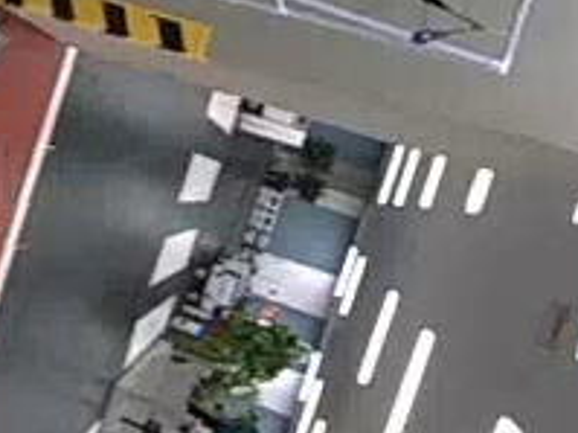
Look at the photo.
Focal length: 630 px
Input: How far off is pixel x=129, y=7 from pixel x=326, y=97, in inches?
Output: approximately 26.4 in
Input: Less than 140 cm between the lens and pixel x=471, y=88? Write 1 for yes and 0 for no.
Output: 0
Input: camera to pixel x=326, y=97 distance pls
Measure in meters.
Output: approximately 1.997 m
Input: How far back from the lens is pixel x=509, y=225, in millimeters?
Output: approximately 5128 mm
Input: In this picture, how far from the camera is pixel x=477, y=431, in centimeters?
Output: approximately 435.0 cm
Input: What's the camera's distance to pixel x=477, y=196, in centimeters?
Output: approximately 614.5 cm
